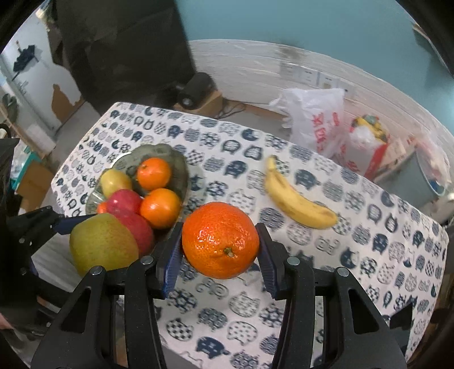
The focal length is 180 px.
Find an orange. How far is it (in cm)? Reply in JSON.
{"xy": [220, 237], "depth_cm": 8.5}
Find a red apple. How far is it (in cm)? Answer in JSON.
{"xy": [126, 200], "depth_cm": 25.5}
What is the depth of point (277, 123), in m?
0.847
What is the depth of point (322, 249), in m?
0.227
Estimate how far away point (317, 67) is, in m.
0.508
